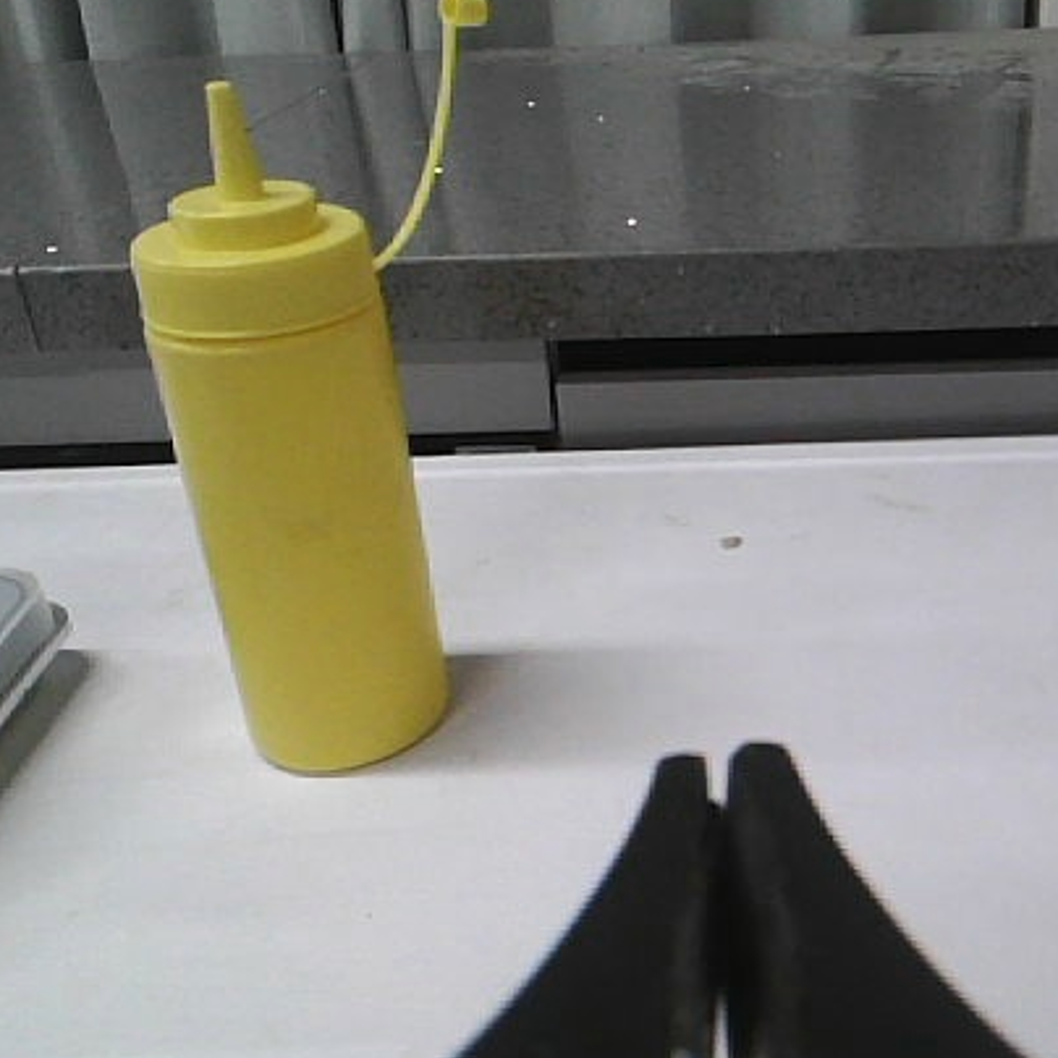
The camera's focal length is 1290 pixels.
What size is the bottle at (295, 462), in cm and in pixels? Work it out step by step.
Actual size ≈ 20.0 cm
Endpoints: (213, 85), (361, 763)
Apparent size = √((361 - 213)² + (763 - 85)²) = 694 px
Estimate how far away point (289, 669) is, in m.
0.382
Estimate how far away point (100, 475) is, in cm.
60.4
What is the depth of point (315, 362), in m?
0.339
